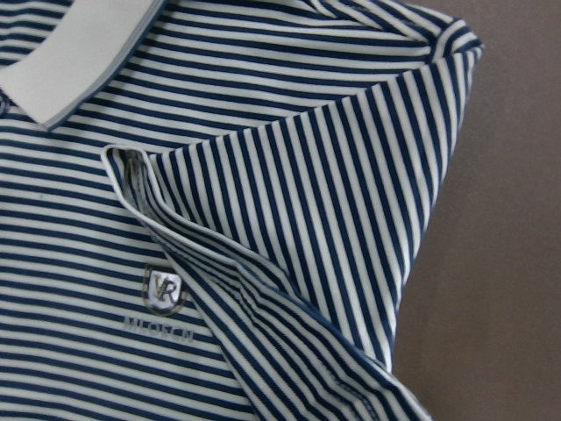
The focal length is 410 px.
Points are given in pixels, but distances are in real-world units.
> Determine the distance from point (541, 73) to point (496, 147).
3.6 centimetres
> Range to point (496, 147)?
16.6 centimetres
> Give me the depth of point (541, 73).
16.6 centimetres
> Give the 3D distance separating point (106, 107) and point (21, 375).
12.6 centimetres
> Under 8.9 centimetres from the camera, point (21, 375)?
no
> Depth of point (512, 264) from the viewer?
16.1 centimetres
> How far does point (106, 107) lie from the point of view of this shot?
18.5 centimetres
